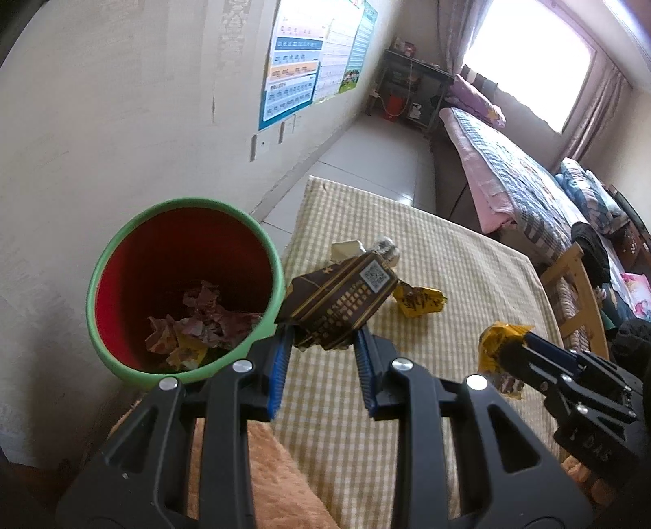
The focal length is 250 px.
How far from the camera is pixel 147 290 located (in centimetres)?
31.6

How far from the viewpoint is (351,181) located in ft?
4.279

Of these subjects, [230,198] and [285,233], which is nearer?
[230,198]

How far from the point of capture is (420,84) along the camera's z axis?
1984 mm

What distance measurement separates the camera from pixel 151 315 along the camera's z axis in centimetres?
33.0

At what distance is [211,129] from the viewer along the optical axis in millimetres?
454

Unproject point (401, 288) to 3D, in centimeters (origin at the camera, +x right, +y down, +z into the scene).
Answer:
(9.4, 4.0, 29.7)

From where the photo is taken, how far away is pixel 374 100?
2054 millimetres

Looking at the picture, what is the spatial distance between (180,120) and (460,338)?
578mm

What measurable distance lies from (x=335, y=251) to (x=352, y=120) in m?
1.866

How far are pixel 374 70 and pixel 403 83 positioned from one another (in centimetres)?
47.8

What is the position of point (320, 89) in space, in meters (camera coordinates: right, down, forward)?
(-0.018, -0.715, 0.908)

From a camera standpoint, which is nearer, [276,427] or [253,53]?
[276,427]

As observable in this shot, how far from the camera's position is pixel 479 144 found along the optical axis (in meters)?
0.974

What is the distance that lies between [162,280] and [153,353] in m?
0.119

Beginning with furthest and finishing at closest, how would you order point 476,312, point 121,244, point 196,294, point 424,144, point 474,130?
1. point 424,144
2. point 474,130
3. point 196,294
4. point 476,312
5. point 121,244

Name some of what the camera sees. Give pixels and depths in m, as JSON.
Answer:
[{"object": "bin", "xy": [267, 261], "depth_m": 0.290}, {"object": "dark brown wrapper", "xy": [342, 303], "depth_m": 0.105}]

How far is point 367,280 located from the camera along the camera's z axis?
115 mm
